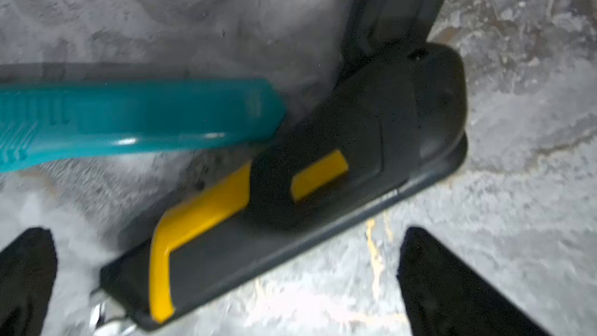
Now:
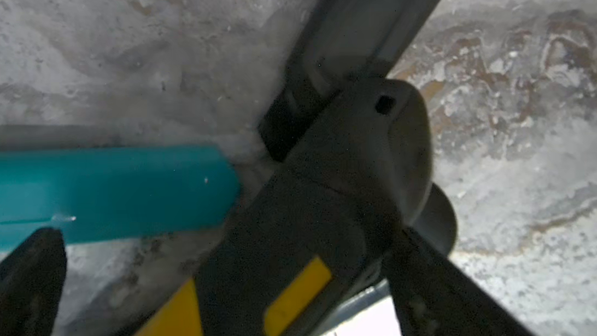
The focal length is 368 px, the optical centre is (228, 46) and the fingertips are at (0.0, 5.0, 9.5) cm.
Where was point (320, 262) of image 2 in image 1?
[340, 153]
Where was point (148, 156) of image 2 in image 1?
[214, 85]
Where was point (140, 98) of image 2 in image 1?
[205, 42]
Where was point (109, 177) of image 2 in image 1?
[184, 99]
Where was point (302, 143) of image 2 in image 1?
[347, 82]
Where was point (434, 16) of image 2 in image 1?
out of view
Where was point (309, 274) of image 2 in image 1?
[331, 160]
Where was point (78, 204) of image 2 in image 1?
[160, 120]
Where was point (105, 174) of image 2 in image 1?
[181, 97]
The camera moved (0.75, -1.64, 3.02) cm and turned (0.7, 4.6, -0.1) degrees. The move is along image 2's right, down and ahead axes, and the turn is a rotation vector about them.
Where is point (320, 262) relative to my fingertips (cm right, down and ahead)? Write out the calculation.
In image 1: (340, 153)
Lens distortion: small
Corrected for the turn = (340, 153) rotated by (-0.7, -4.6, 0.1) degrees = (309, 156)
Disparity in y = 156 - 262 = -106 px
Pixels from centre = 156 - 46 = 110 px
Depth = (focal length × move down - pixels from centre × move ahead) / disparity = (368 × (-1.64) - 110 × 3.02) / (-106) = (-603.52 - 332.2) / (-106) = -935.72 / (-106) = 8.8 cm
Right of the camera ≈ 2.2 cm
Down from the camera ≈ 4.9 cm
Offset = (right, down, depth) - fingertips = (2.2, 4.9, 8.8) - (0.0, 5.0, 9.5) = (2.2, -0.1, -0.7) cm
Is that point where the fingertips would close? maybe
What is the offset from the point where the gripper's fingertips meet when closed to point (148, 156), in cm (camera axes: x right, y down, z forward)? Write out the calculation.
In image 1: (214, 85)
Lens distortion: small
Corrected for the turn = (214, 85) rotated by (-0.7, -4.6, 0.1) degrees = (184, 90)
Disparity in y = 90 - 156 = -66 px
Pixels from centre = 90 - 46 = 44 px
Depth = (focal length × move down - pixels from centre × move ahead) / disparity = (368 × (-1.64) - 44 × 3.02) / (-66) = (-603.52 - 132.88) / (-66) = -736.4 / (-66) = 11.2 cm
Right of the camera ≈ -2.4 cm
Down from the camera ≈ 3.1 cm
Offset = (right, down, depth) - fingertips = (-2.4, 3.1, 11.2) - (0.0, 5.0, 9.5) = (-2.4, -1.9, 1.7) cm
Is that point where the fingertips would close? no
